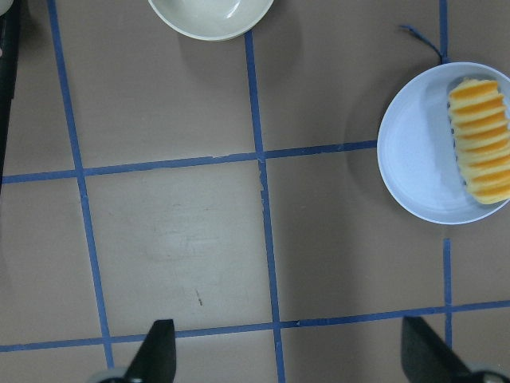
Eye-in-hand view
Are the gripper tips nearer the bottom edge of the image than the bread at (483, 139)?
yes
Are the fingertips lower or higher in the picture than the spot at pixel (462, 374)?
higher
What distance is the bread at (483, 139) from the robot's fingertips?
about 39.9 centimetres
